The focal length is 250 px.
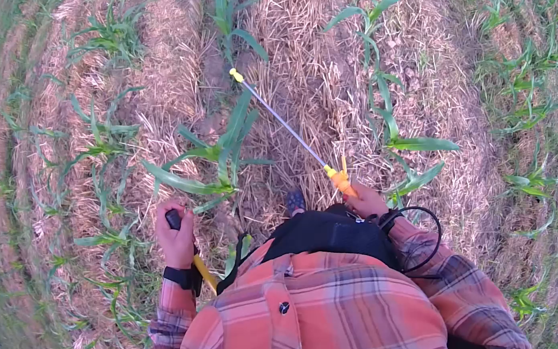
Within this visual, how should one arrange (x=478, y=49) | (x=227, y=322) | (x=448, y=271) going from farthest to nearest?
1. (x=478, y=49)
2. (x=448, y=271)
3. (x=227, y=322)

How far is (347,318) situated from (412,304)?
0.225 ft

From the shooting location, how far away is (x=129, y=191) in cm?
131.0

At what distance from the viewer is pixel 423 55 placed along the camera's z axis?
1.10 meters

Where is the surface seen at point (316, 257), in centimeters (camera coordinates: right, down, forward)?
(4.8, 11.2, 31.3)

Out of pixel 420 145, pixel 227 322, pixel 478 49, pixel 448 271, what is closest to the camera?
pixel 227 322

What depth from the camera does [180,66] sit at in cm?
121.9

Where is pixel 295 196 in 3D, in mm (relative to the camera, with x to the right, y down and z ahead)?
(83, 111, 1218)

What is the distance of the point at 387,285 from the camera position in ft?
0.72

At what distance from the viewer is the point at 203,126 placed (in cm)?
120.5

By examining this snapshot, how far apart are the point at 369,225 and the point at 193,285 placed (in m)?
0.32

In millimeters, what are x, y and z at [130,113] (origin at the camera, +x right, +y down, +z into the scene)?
(-953, -366, 1318)

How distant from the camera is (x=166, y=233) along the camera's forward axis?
361 millimetres

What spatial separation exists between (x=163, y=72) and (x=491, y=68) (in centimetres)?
217.4

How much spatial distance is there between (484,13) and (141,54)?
7.679 feet

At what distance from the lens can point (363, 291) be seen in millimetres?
216

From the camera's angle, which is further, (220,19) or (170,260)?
(220,19)

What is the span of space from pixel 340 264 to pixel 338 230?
0.227ft

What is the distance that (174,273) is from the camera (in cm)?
37.0

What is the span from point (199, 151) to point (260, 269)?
0.75m

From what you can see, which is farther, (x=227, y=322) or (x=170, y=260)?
(x=170, y=260)

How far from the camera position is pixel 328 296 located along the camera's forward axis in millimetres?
217

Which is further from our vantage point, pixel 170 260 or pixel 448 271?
pixel 170 260
